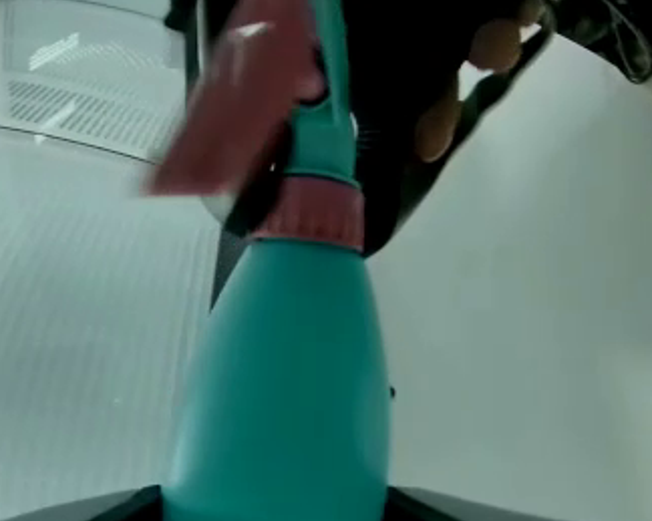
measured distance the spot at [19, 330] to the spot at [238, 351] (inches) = 17.9
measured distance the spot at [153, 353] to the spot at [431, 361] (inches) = 15.8
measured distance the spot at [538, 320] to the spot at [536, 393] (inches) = 3.0
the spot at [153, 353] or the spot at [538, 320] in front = spot at [538, 320]
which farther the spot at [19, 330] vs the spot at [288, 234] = spot at [19, 330]
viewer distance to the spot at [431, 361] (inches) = 15.5
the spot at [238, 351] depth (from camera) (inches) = 2.5
